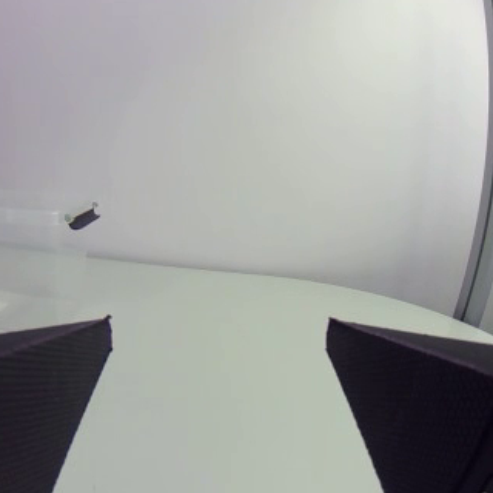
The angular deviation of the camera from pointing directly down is 76°.
